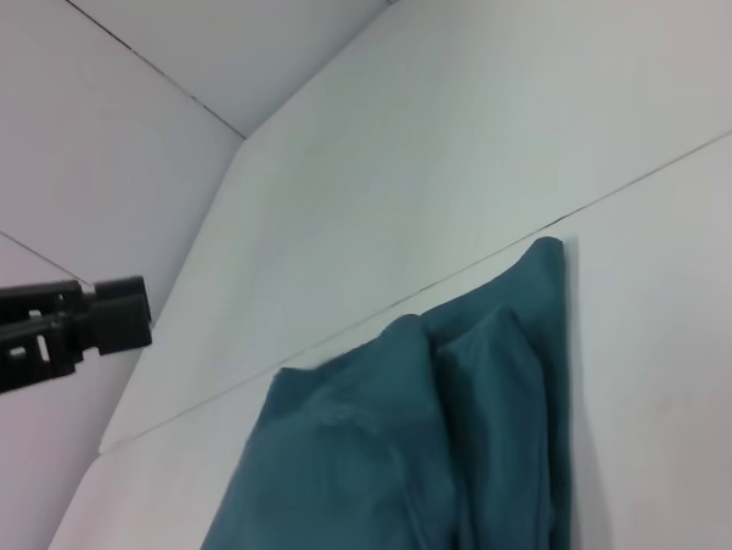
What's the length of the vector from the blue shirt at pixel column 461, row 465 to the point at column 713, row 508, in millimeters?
The vector from the blue shirt at pixel column 461, row 465 to the point at column 713, row 508 has a length of 120mm.
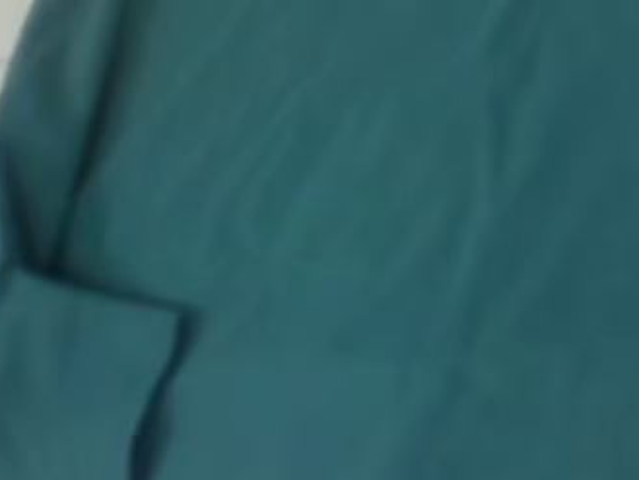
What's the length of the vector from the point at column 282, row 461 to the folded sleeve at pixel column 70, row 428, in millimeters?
The vector from the point at column 282, row 461 to the folded sleeve at pixel column 70, row 428 has a length of 89mm.
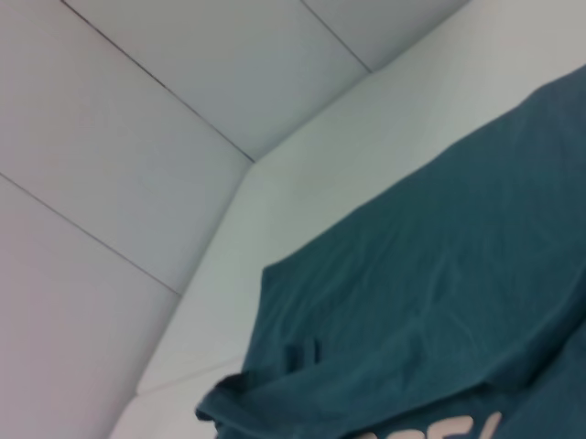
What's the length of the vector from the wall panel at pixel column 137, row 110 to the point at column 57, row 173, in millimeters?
The vector from the wall panel at pixel column 137, row 110 to the point at column 57, row 173 has a length of 234mm.
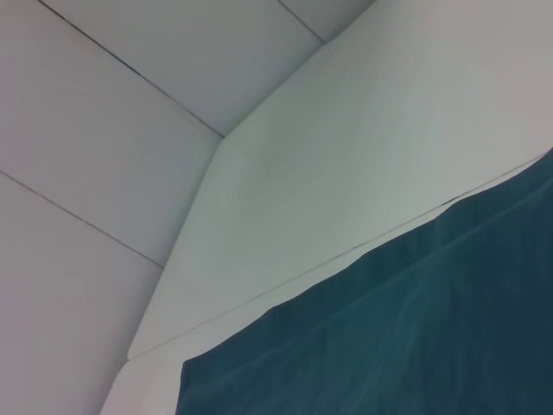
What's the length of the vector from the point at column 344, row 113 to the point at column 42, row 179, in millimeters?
The vector from the point at column 344, row 113 to the point at column 42, row 179 has a length of 617mm.
